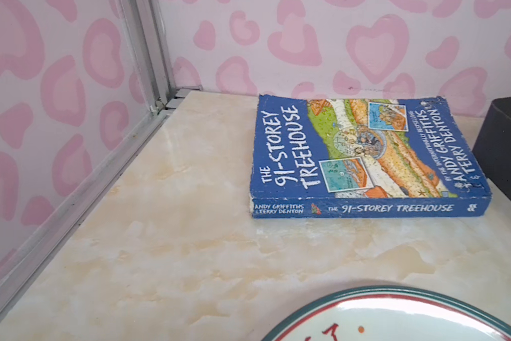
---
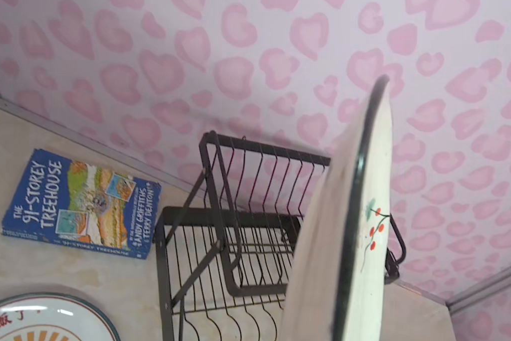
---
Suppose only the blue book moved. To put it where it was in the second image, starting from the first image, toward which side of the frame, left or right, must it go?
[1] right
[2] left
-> 2
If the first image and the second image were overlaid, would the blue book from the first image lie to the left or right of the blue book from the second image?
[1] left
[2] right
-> 2
